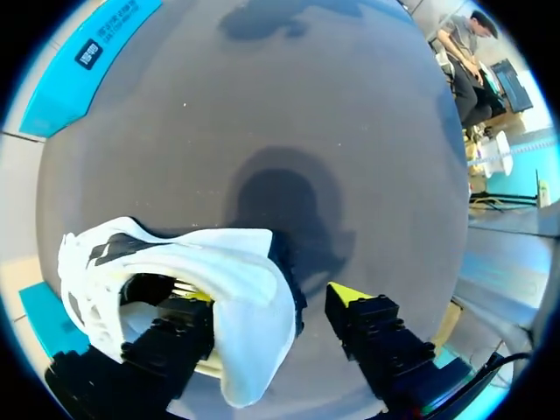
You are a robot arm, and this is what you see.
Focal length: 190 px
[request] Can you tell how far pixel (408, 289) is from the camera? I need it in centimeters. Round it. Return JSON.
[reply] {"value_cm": 17}
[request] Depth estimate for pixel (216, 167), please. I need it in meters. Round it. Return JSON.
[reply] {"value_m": 0.16}
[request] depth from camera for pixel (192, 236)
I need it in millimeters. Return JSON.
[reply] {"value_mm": 151}
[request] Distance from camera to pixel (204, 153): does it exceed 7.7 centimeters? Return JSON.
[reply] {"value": true}
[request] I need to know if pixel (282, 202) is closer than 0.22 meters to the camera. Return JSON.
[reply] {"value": true}
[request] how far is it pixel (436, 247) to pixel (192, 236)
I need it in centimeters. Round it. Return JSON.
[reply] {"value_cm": 28}
